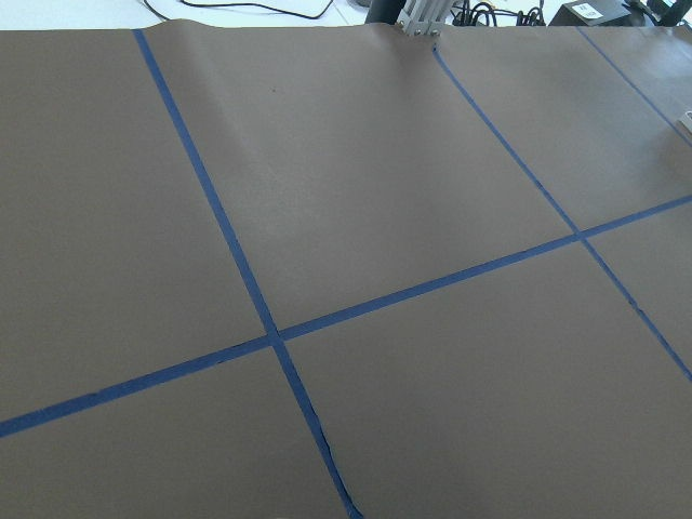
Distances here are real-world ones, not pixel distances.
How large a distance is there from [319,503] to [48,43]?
507 millimetres

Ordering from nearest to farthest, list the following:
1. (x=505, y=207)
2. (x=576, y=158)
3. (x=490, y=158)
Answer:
(x=505, y=207), (x=490, y=158), (x=576, y=158)

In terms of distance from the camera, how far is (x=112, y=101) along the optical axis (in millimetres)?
492

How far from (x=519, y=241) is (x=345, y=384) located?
0.911 feet

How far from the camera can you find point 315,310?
43.1 cm

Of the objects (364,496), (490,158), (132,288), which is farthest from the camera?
(490,158)

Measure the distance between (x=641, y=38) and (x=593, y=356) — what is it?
83.7 cm

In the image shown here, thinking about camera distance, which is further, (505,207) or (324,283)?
(505,207)

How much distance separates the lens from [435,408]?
0.416 metres

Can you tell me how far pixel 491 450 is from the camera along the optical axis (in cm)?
41.0

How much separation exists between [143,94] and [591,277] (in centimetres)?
51.9

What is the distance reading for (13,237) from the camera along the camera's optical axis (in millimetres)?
385

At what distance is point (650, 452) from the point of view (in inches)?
17.99

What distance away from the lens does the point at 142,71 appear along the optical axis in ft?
1.725

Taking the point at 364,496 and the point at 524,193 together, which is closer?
the point at 364,496

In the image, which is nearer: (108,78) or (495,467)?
(495,467)

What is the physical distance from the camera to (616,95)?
0.838 m

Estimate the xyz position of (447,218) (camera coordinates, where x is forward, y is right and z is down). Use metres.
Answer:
(0.547, 0.109, -0.047)

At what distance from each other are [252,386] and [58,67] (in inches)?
14.74

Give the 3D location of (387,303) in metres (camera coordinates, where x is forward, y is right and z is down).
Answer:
(0.460, 0.038, 0.037)

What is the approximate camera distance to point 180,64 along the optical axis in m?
0.549

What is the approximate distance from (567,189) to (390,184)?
25.3 cm

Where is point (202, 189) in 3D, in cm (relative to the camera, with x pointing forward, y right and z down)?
(46.6, -13.3, -6.7)
